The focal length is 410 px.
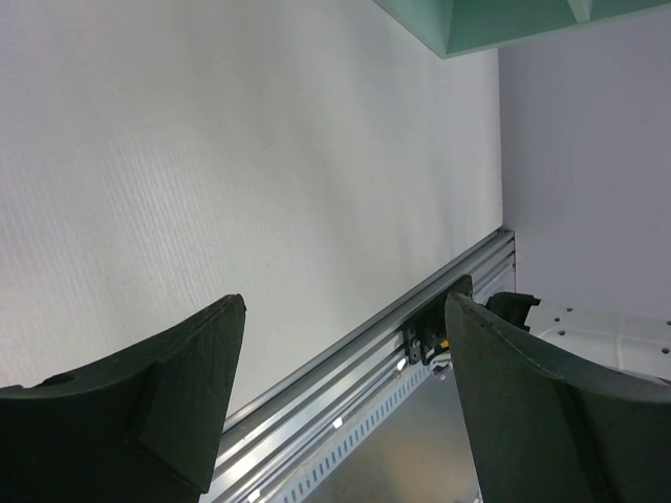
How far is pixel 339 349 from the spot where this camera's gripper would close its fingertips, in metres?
0.366

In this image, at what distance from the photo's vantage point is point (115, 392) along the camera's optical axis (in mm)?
68

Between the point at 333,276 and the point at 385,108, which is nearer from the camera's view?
the point at 333,276

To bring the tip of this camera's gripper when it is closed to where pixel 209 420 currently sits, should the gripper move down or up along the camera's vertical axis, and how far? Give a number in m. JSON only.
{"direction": "down", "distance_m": 0.027}

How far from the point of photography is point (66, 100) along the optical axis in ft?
0.860

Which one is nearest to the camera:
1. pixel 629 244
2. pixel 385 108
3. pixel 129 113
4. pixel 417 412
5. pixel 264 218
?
pixel 129 113

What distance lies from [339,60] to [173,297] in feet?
0.966

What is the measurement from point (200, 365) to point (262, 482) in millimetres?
387

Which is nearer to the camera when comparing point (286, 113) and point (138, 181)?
point (138, 181)

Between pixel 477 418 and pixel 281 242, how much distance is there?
316mm

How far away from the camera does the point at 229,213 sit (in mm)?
360

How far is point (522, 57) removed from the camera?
2.360 ft

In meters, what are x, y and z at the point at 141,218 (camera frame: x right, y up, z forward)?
(-0.150, 0.025, 0.305)

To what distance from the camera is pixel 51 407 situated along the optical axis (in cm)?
5.3

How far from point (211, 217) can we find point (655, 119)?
690mm

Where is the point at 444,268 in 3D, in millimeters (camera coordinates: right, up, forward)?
(167, -27, 665)

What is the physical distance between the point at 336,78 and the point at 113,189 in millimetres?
256

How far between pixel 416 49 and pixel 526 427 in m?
0.548

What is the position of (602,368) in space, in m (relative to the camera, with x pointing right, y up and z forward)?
(0.052, -0.023, 0.080)

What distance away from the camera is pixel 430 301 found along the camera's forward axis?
631 millimetres

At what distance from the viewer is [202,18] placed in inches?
12.63

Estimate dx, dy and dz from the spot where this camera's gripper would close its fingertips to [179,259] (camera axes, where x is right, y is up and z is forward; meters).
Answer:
(-0.132, 0.013, 0.183)

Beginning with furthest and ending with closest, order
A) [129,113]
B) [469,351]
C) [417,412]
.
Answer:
[417,412] → [129,113] → [469,351]

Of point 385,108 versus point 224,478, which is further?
point 385,108

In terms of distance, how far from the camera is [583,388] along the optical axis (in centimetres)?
6.5

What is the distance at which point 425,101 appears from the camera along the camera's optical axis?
562 millimetres

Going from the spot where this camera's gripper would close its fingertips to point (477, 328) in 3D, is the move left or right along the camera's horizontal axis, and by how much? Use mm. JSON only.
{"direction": "right", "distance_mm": 36}
